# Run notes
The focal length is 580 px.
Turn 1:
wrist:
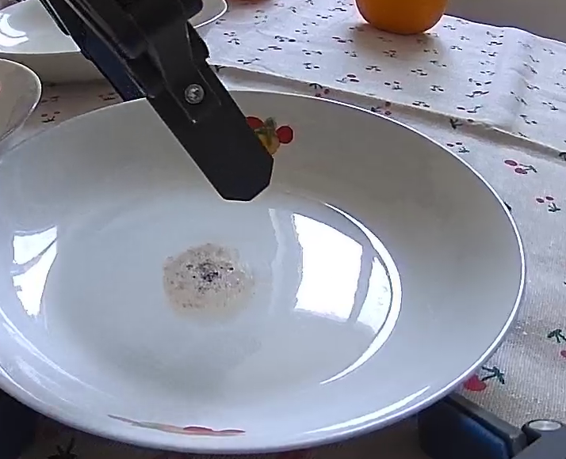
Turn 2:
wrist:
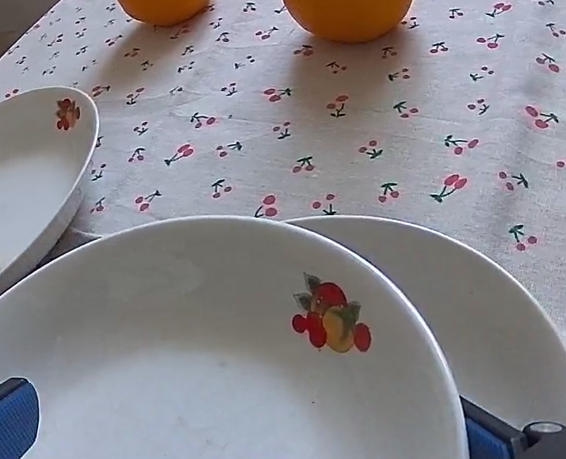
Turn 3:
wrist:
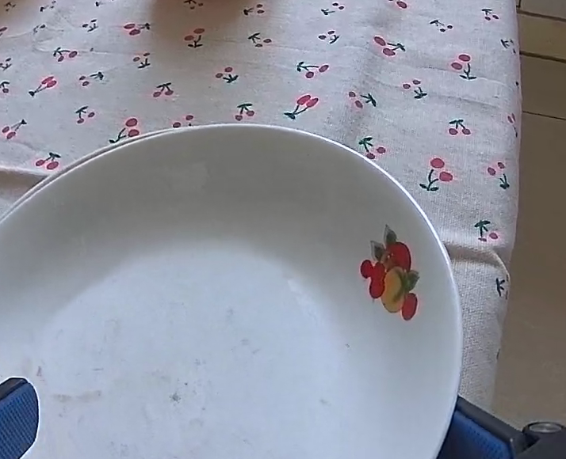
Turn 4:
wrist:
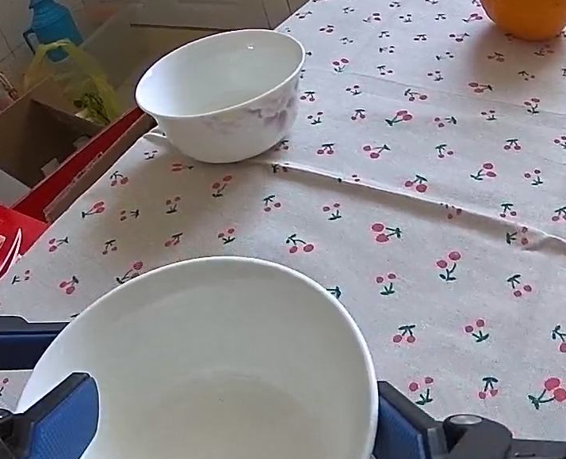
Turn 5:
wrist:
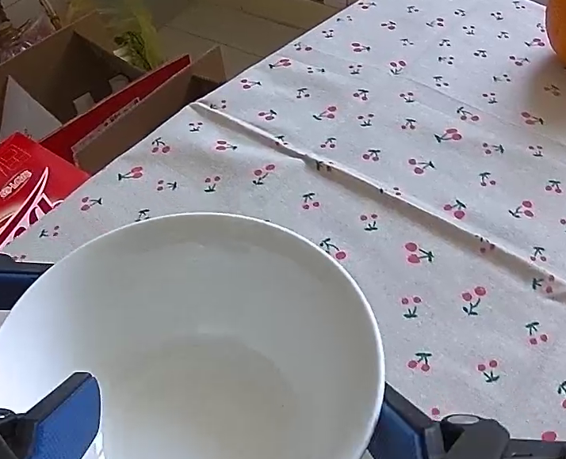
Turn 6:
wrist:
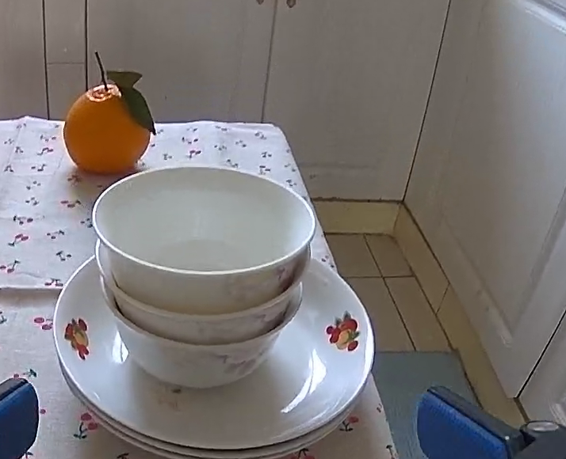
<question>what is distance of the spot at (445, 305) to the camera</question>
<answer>Estimated at 125.6cm.</answer>
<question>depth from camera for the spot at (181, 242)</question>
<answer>Around 32.4cm.</answer>
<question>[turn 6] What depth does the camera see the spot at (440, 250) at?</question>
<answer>That's 128.2cm.</answer>
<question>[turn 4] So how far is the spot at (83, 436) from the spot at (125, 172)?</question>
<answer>Looks like 31.0cm.</answer>
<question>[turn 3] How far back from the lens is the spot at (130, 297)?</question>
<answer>19.3cm, roughly.</answer>
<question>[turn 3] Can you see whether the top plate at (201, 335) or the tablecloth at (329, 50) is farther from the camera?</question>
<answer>It's the tablecloth.</answer>
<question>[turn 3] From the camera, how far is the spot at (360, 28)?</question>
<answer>Roughly 30.9cm from the viewpoint.</answer>
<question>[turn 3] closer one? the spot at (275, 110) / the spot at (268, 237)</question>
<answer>the spot at (268, 237)</answer>
